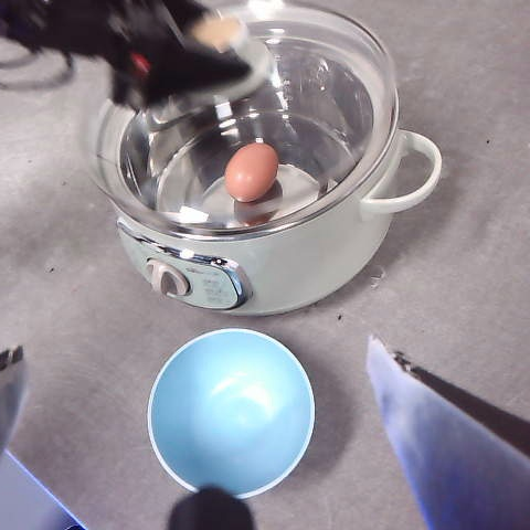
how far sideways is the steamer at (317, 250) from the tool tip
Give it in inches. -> About 3.2 inches right.
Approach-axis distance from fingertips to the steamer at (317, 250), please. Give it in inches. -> Looks like 8.6 inches.
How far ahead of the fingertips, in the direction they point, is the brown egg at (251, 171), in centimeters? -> About 31.2 centimeters, forward only.
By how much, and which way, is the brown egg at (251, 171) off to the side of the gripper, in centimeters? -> 4.2 centimeters right or so.
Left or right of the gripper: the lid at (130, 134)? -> From what I can see, left.
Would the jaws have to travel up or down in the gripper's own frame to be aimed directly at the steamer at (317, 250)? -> You'd move down.
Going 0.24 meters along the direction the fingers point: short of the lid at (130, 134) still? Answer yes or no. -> yes
